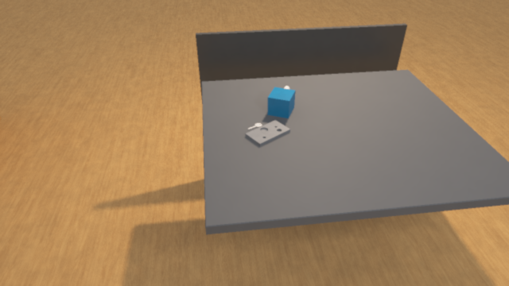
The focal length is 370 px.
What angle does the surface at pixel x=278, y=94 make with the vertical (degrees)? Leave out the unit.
90
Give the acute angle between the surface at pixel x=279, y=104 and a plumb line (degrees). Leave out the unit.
0
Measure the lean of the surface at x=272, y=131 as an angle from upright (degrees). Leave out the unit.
90
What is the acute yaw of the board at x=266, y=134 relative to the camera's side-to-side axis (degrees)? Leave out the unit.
39
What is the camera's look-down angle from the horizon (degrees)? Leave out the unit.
36
